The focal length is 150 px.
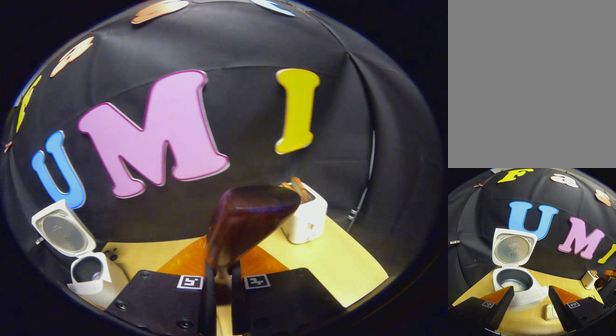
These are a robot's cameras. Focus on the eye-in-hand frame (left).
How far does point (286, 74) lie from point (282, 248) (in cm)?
61.3

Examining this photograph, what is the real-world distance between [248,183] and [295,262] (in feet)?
1.106

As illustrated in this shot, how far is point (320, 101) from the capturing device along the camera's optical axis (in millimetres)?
377

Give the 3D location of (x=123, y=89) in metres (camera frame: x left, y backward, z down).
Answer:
(0.233, -0.245, -0.213)

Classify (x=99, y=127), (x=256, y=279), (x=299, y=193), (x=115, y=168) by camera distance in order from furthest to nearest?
(x=299, y=193) → (x=115, y=168) → (x=99, y=127) → (x=256, y=279)

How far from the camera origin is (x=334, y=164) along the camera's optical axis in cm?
47.4

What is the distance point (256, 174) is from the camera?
452 mm

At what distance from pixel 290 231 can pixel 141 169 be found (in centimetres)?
49.6

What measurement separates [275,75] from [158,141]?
1.181 ft

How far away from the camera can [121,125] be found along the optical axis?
27.9cm

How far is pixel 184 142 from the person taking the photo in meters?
0.340

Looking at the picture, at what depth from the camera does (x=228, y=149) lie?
0.384 meters

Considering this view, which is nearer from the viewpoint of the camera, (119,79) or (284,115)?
(119,79)

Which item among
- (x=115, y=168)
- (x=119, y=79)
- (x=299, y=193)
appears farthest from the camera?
(x=299, y=193)

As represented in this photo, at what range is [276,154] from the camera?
1.437 ft

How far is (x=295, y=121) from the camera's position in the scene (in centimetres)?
39.6

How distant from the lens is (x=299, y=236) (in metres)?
0.380

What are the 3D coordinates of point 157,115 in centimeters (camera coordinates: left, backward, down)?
(14.8, -29.5, -13.5)

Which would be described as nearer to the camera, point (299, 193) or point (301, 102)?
point (301, 102)

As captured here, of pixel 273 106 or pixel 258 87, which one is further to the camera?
pixel 273 106

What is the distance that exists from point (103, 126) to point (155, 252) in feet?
1.869

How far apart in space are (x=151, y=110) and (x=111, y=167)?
0.650 ft

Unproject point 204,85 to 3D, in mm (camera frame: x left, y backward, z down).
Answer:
(42, -293, -217)
